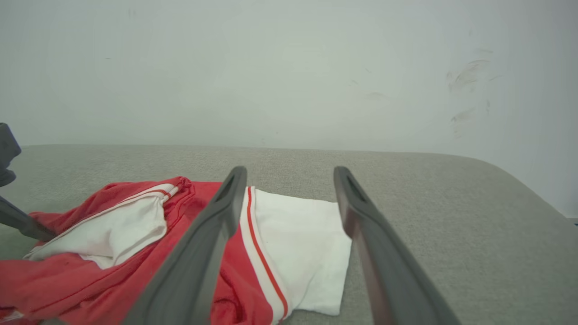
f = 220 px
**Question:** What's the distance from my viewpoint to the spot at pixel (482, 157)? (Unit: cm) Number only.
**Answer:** 54.1

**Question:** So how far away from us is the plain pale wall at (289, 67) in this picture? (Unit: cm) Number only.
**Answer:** 49.3

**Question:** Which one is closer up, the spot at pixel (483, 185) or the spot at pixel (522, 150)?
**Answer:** spot at pixel (483, 185)

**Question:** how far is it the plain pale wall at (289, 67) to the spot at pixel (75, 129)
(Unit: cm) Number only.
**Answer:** 65.0

